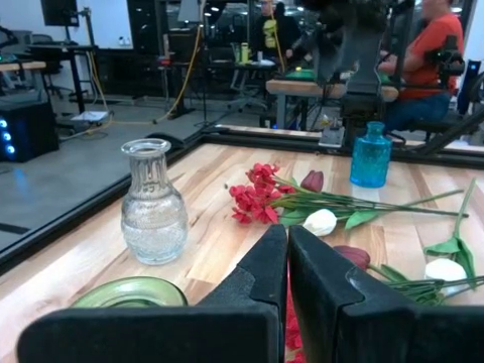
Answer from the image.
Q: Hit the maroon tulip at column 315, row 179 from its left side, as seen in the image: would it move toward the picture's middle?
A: No
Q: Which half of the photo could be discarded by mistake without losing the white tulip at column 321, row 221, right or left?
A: Left
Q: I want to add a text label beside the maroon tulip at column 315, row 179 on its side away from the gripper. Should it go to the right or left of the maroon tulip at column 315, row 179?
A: Right
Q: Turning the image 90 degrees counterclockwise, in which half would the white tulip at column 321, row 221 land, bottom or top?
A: Top
